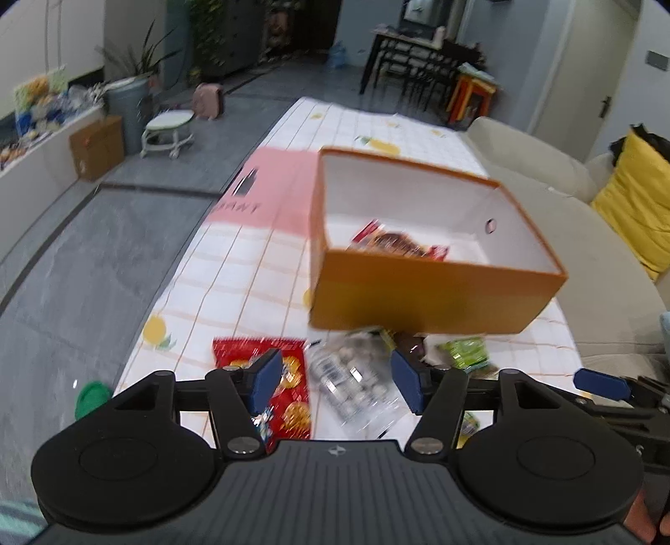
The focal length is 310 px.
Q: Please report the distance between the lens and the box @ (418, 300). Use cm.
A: I'd say 29.4 cm.
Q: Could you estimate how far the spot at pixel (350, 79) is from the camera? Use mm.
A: 3352 mm or so.
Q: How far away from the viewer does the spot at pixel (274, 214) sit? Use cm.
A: 44.7 cm from the camera.
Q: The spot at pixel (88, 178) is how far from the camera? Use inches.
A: It's roughly 42.8 in from the lens.
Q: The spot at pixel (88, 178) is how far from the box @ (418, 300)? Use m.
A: About 1.582 m.
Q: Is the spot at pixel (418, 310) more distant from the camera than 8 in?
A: yep
